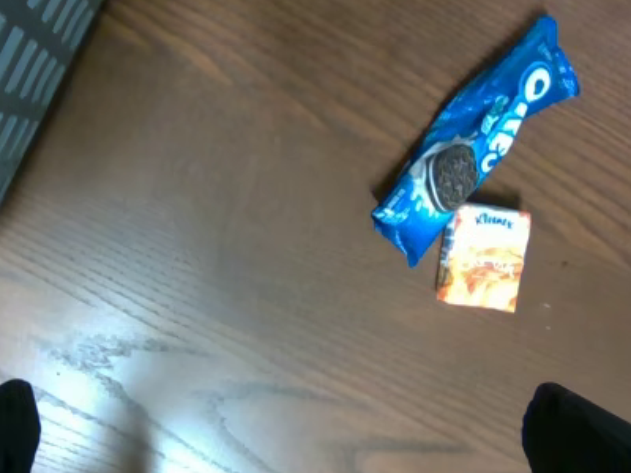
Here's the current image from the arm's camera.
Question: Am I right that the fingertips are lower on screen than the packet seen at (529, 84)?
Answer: yes

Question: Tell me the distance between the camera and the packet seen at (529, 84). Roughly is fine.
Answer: around 34cm

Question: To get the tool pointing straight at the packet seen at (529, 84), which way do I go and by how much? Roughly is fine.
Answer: right 17cm; up 1cm

